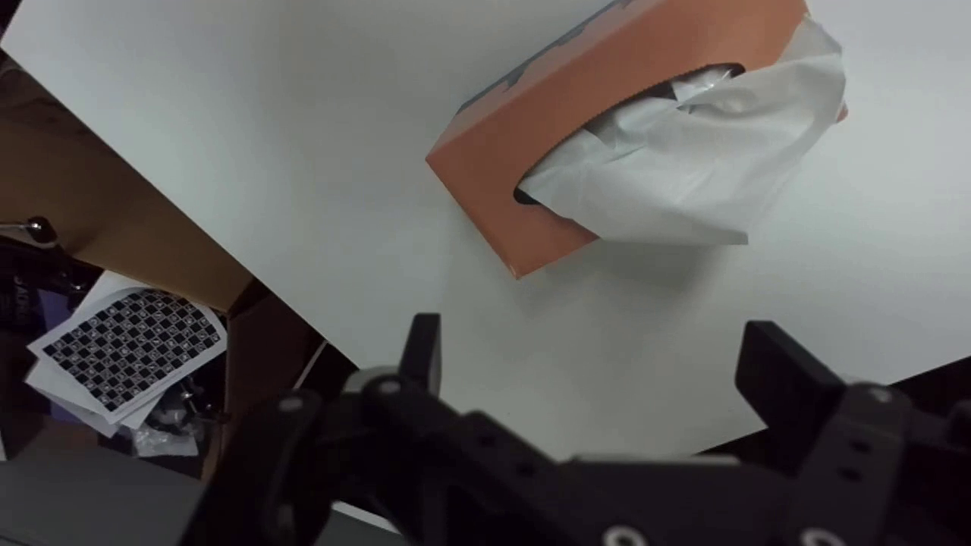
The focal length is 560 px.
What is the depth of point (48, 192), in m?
1.052
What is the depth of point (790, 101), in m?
0.264
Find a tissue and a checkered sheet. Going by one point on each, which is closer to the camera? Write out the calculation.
Tissue: pixel (683, 167), depth ≈ 30.3 cm
Checkered sheet: pixel (133, 353), depth ≈ 110.8 cm
Compare the depths: 30.3 < 110.8
Closer: tissue
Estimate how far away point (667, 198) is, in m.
0.289
